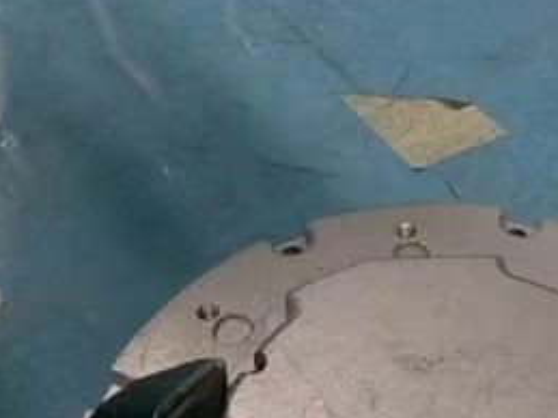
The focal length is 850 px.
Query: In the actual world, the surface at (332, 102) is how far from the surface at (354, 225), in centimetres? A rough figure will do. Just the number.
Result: 8
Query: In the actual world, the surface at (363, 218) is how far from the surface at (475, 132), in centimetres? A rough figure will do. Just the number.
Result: 7
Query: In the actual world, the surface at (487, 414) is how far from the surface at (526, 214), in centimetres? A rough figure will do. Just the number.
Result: 9
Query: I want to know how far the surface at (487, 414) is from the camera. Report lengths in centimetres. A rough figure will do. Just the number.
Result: 9
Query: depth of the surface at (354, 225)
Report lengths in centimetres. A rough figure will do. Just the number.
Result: 13
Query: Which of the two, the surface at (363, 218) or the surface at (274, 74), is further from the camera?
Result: surface at (274, 74)
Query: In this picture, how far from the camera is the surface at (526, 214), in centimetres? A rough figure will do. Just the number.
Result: 18
